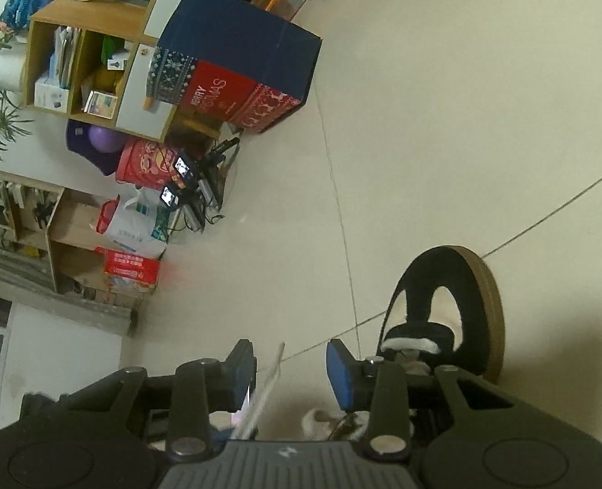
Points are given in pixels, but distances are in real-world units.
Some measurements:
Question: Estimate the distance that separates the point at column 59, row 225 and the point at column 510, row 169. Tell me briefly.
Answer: Roughly 2.057 m in a straight line.

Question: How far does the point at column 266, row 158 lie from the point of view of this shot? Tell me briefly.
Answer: About 0.714 m from the camera.

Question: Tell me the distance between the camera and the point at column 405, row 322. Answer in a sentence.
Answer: The camera is 0.224 m from the point at column 405, row 322.

